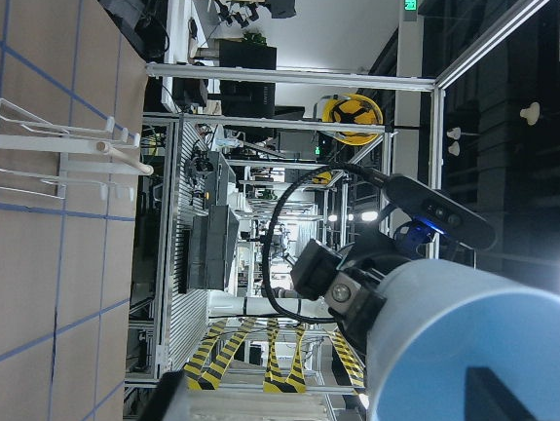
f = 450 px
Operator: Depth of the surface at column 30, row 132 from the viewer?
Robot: Roughly 0.780m from the viewpoint.
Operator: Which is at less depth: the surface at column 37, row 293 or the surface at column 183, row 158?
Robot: Should be the surface at column 37, row 293.
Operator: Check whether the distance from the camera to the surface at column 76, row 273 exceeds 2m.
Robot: No
